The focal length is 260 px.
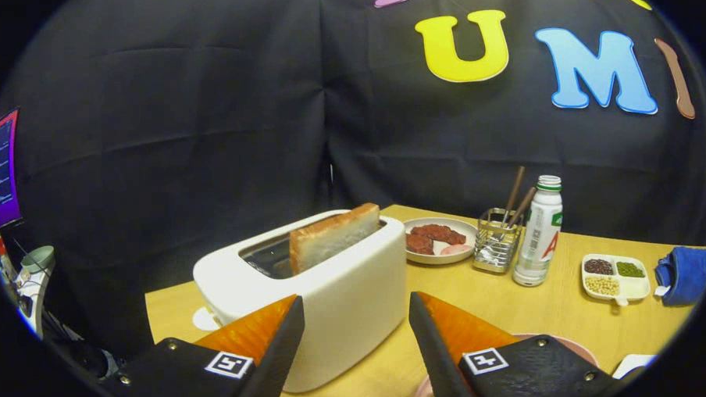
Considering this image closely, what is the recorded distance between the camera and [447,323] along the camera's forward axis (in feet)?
0.334

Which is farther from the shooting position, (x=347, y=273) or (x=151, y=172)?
(x=151, y=172)

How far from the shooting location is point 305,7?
872mm

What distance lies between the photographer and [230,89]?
0.739 m

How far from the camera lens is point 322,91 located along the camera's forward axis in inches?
41.24

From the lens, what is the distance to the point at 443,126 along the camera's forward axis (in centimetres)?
76.3

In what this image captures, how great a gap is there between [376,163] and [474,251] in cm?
59.4

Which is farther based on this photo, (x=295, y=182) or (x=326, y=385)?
(x=295, y=182)

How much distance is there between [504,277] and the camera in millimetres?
393

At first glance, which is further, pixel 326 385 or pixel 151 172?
pixel 151 172

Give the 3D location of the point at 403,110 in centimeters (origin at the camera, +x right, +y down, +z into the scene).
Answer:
(17.8, -35.8, 84.8)

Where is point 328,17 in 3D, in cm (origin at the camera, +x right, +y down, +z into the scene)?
(-12.9, -102.7, 95.6)

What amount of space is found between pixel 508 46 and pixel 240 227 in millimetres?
1135

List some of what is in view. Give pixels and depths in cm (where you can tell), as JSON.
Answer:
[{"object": "white toaster", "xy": [320, 295], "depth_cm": 18.2}, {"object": "blue cloth", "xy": [686, 274]}, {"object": "white bottle", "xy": [539, 231], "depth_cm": 31.2}]

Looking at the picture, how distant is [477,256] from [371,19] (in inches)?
43.34

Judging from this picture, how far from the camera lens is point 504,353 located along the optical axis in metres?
0.063

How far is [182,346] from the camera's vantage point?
6.4cm

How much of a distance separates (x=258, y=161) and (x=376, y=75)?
0.584 meters
